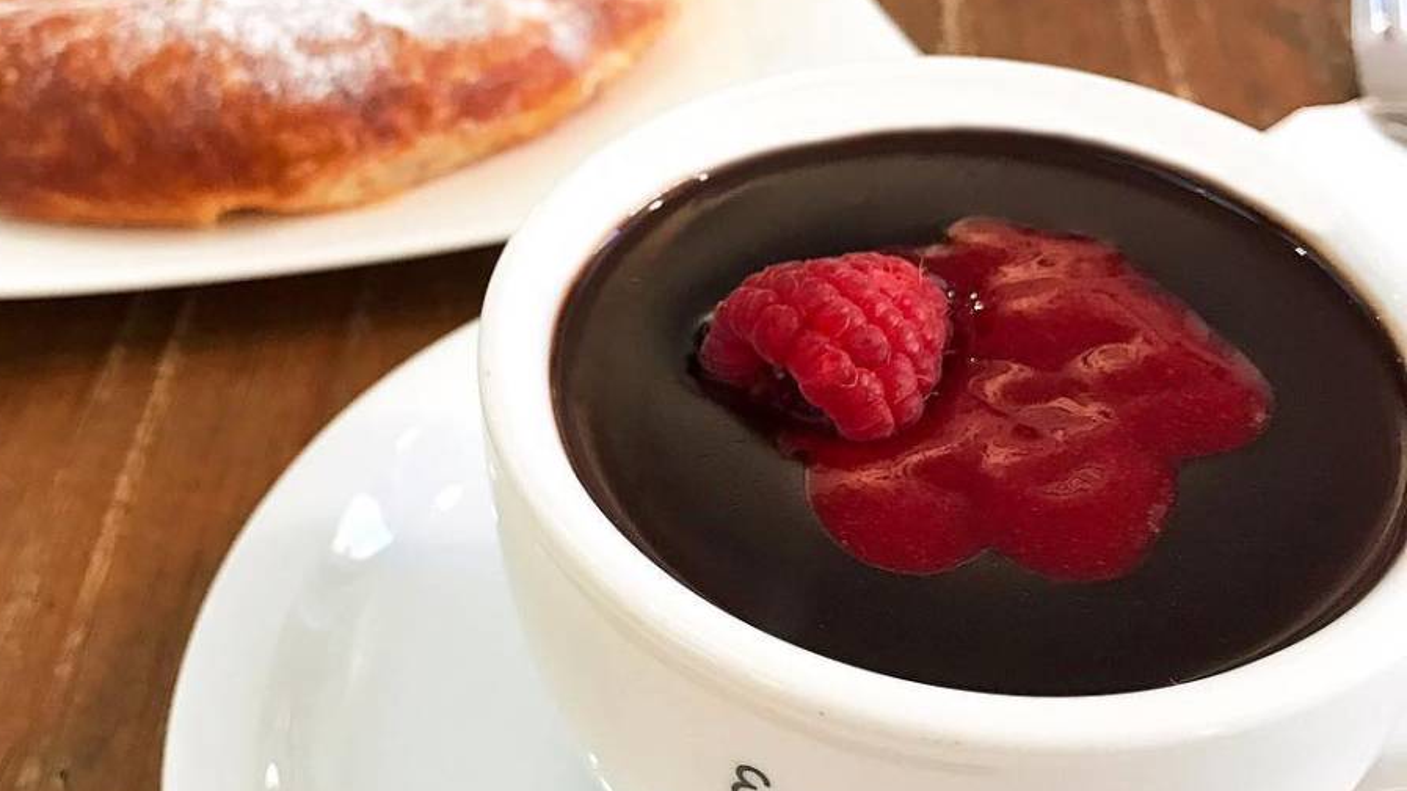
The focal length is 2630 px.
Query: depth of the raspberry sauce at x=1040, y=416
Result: 0.25 metres
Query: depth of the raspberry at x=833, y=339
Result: 0.25 metres
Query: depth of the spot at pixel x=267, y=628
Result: 0.28 metres
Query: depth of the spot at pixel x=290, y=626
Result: 0.28 metres
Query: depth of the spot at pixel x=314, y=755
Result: 0.27 metres
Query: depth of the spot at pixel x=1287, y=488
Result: 0.24 metres
